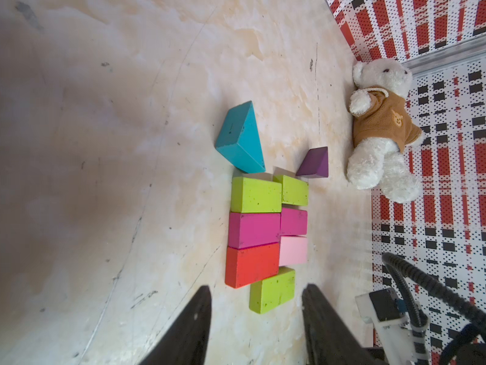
What's the distance from my viewpoint to the purple triangle?
A. 586mm
B. 267mm
B
What left-right shift would put the TCP in line with the purple triangle?
A. left 74mm
B. right 74mm
B
Shift the hand to face the blue block: how much over and up or down?
A. left 14mm, up 39mm
B. left 14mm, down 39mm
A
